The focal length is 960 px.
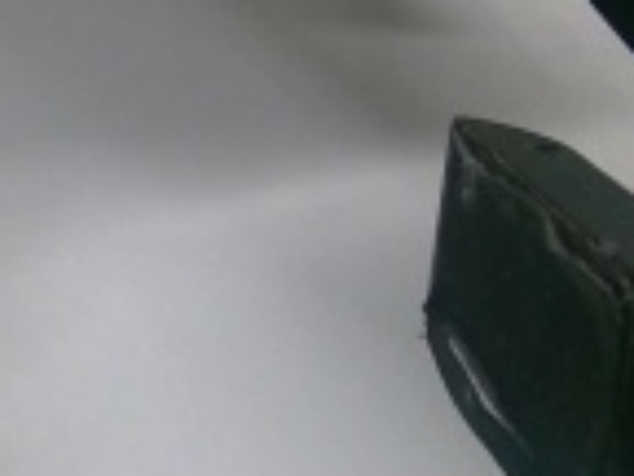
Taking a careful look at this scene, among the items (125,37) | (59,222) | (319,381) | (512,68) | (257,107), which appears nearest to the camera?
(59,222)

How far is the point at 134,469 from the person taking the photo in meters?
0.170

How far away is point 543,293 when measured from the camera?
9.4cm

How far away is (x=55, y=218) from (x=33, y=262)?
0.014m

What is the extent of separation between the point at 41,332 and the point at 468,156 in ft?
0.323

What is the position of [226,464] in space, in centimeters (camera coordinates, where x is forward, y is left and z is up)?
(18.8, 1.8, -4.4)

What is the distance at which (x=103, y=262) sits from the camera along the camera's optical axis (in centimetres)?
19.4

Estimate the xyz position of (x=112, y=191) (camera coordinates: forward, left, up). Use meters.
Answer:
(0.209, 0.046, 0.010)

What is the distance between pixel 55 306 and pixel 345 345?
0.082 meters

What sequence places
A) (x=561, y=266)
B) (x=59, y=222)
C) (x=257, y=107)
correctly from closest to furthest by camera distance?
(x=561, y=266) < (x=59, y=222) < (x=257, y=107)

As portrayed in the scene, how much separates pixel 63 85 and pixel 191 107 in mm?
41

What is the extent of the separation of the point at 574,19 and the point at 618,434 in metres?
0.529

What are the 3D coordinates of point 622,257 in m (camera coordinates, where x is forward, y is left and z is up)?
(0.083, -0.024, -0.001)

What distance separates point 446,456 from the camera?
0.242 metres

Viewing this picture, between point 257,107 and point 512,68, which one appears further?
point 512,68

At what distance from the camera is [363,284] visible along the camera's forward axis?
25.9 centimetres

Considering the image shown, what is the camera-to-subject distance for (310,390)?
219 mm

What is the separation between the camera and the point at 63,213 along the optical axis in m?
0.193

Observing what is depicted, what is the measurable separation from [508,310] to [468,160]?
0.016 metres

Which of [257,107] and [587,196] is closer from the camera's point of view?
[587,196]

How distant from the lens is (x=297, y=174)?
0.268 metres

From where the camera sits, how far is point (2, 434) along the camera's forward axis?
0.155 metres

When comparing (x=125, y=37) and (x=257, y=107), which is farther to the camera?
(x=257, y=107)
